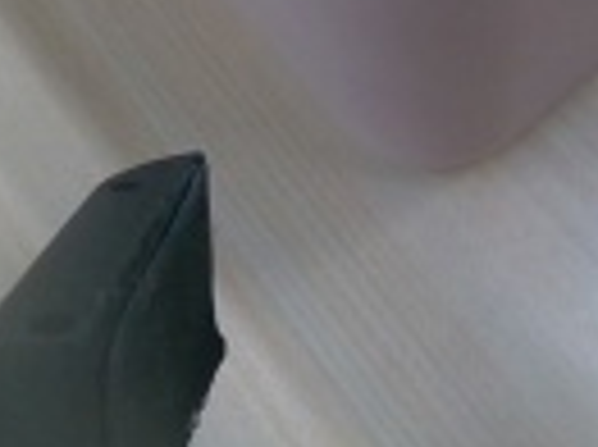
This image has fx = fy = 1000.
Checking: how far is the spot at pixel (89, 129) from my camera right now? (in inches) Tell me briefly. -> 8.3 in or so.
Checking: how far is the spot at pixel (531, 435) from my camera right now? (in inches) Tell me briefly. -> 7.1 in or so.
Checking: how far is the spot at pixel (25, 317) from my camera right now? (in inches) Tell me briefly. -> 3.0 in or so.
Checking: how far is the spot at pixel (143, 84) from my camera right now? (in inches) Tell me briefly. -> 8.3 in or so.
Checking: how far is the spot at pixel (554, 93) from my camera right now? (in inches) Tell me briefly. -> 7.1 in or so.
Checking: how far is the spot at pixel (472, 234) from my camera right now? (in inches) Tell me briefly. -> 7.5 in or so.
